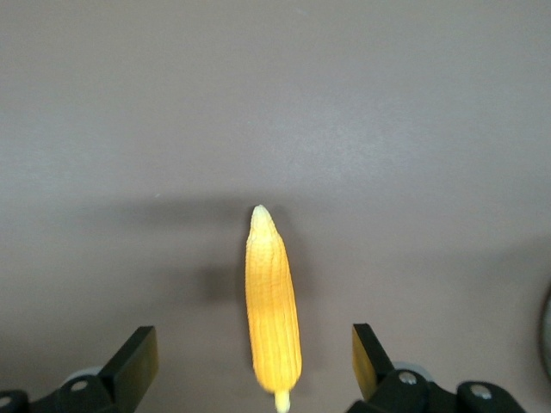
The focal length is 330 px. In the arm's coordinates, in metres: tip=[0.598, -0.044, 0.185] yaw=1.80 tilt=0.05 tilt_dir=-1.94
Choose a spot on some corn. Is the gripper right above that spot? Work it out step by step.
Corn: at (269, 284)
Spot straight below the gripper: (269, 262)
Error right in the image ≈ 0.000 m
Error up in the image ≈ -0.019 m
Image right, in the arm's axes = (cos(yaw), sin(yaw)) = (cos(1.80), sin(1.80)) = (-0.227, 0.974)
Image up, in the arm's axes = (-sin(yaw), cos(yaw)) = (-0.974, -0.227)
Move = error right × image right + error up × image up = 0.000 × (-0.227, 0.974) + (-0.019) × (-0.974, -0.227) = (0.019, 0.004) m
New position = tip + move = (0.598, -0.044) + (0.019, 0.004) = (0.617, -0.040) m
Distance to move = √(0.019² + 0.004²) = 0.019 m
Lined up (within 0.02 m)? 0.019 < 0.02, so yes
